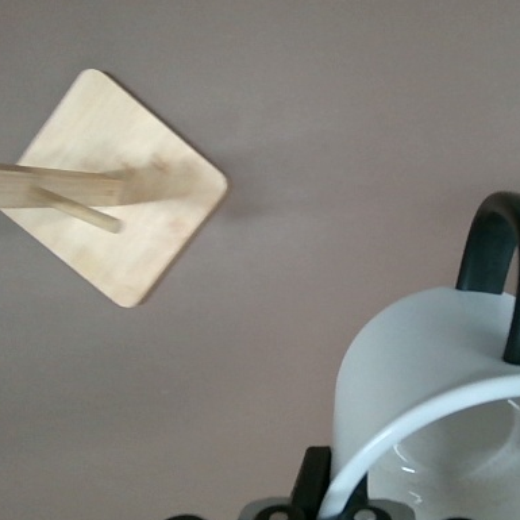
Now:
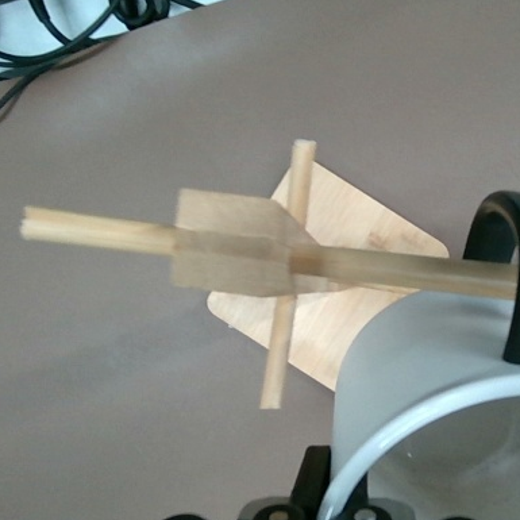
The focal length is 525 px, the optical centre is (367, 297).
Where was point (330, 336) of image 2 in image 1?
[108, 247]
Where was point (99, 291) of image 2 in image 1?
out of view
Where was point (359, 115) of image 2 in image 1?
[155, 29]
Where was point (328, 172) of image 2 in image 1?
[117, 86]
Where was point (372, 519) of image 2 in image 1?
on the gripper
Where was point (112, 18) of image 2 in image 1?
out of view
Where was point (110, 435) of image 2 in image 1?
out of view
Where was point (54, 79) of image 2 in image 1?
out of view
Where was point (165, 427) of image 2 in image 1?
out of view
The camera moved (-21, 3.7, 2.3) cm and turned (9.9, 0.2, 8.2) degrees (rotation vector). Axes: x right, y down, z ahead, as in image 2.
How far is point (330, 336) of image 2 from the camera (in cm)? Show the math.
In image 1: (108, 247)
Lens distortion: small
Corrected for the turn = (108, 247) rotated by (-9.9, -0.2, -8.2) degrees = (107, 376)
Disparity in x = 107 - 330 = -223 px
Pixels from centre = 107 - 367 = -260 px
Depth = (focal length × move right - pixels from centre × move ahead) / disparity = (525 × (-21) - (-260) × 2.3) / (-223) = (-11025 - (-598)) / (-223) = -10427 / (-223) = 46.8 cm
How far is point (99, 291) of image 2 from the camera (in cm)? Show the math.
In image 1: out of view, so can't triangulate
Depth ≈ 47.3 cm
